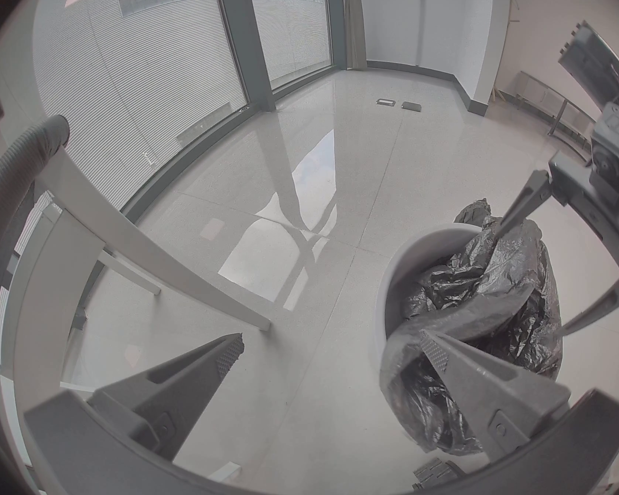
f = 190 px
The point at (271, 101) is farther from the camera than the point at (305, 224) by 0.493 meters.
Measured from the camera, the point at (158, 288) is 0.482 meters away.
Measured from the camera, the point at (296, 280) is 0.447 meters away.
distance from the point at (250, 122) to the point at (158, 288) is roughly 1.029 meters
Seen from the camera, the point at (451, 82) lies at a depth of 1.335 meters.
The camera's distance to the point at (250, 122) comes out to 1.012 meters.
